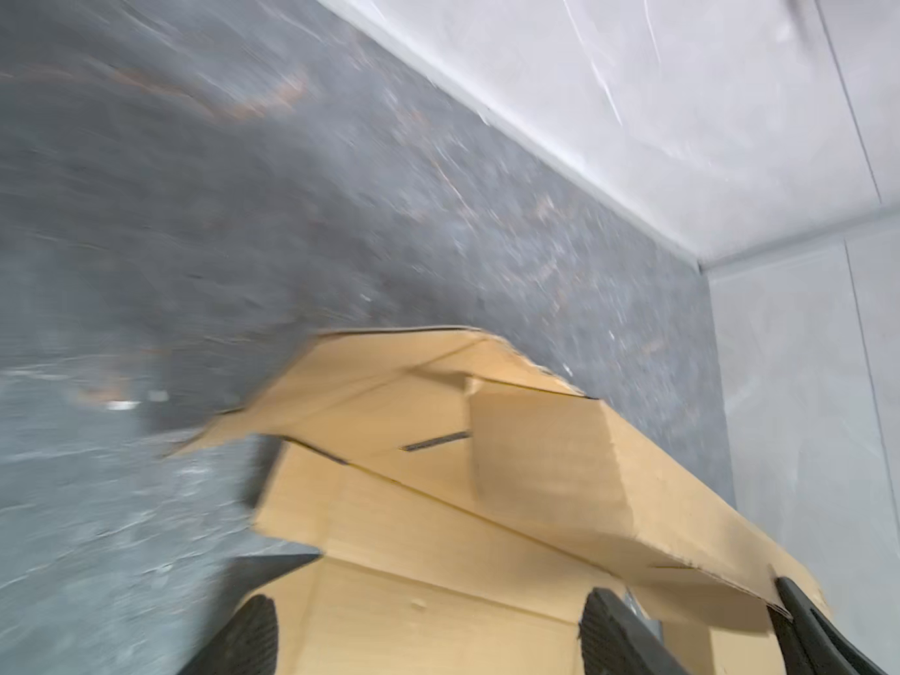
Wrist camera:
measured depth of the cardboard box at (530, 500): 14 cm
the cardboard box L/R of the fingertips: right
